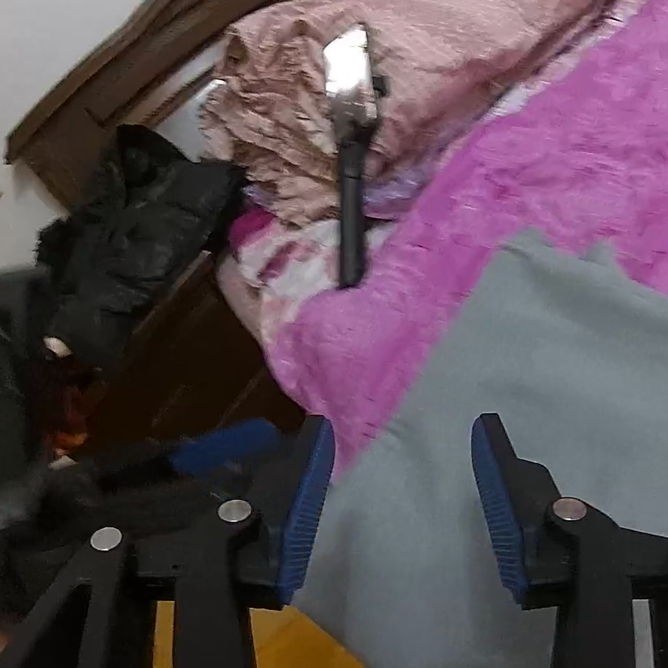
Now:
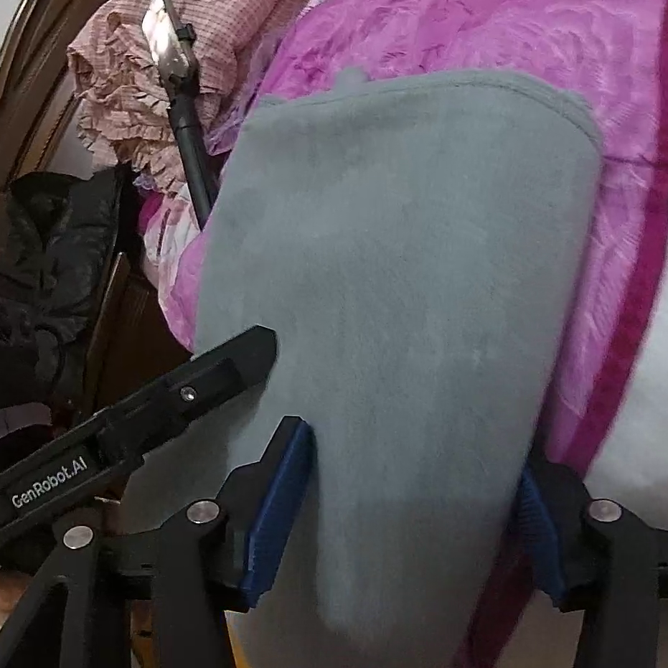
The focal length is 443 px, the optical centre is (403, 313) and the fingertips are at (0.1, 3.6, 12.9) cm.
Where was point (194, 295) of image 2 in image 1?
[345, 360]
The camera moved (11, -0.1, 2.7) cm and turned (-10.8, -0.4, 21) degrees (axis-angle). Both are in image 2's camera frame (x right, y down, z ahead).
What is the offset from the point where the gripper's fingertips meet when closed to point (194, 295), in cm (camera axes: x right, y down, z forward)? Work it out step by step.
Same point in image 1: (345, 360)
Lens distortion: too large to triangulate
Estimated depth: about 28.8 cm
Right of the camera: about -14.8 cm
Down from the camera: about -1.3 cm
Offset = (right, down, depth) - fingertips = (-14.8, -1.3, 28.8) - (0.1, 3.6, 12.9) = (-14.9, -4.9, 15.9) cm
Between the fingers? no
